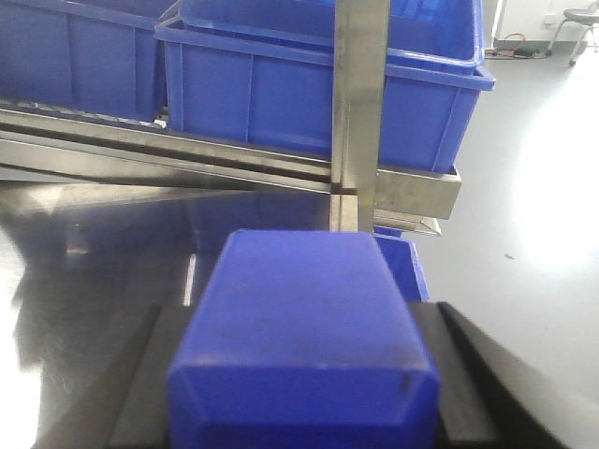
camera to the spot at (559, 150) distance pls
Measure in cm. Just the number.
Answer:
278.4
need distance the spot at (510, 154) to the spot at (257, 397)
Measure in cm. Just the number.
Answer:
298.2
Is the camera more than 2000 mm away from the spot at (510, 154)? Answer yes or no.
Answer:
Yes.
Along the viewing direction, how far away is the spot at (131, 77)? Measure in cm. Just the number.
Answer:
75.0
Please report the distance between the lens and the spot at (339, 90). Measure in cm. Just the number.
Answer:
60.8
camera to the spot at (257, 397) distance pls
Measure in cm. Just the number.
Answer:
6.8
